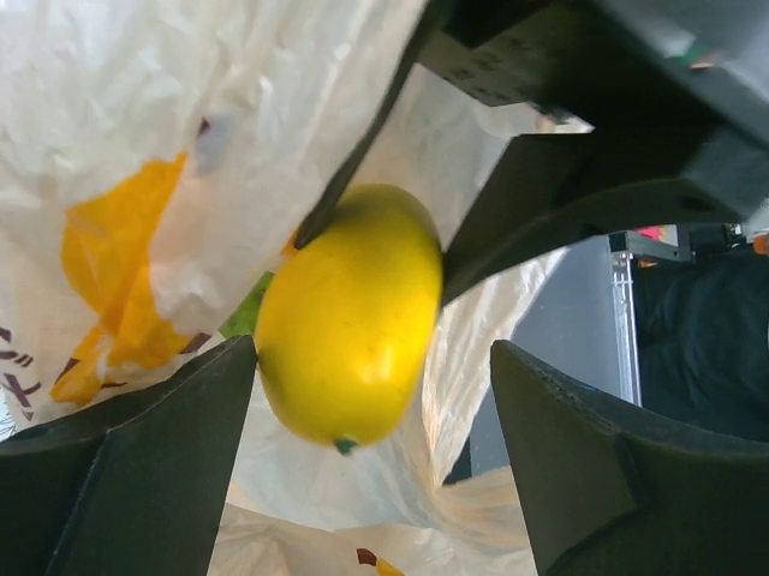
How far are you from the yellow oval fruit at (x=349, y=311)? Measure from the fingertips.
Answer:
1.7 cm
